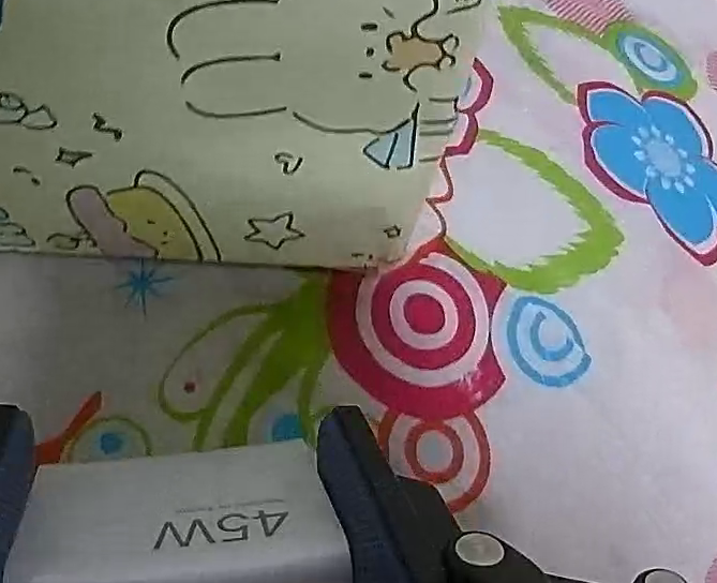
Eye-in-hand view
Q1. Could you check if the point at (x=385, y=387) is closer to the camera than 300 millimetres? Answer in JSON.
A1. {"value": true}

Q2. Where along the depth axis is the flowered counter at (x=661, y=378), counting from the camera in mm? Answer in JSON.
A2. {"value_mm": 181}

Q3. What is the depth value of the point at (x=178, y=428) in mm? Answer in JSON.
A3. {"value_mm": 148}

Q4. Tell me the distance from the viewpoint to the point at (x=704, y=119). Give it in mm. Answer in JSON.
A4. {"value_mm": 251}

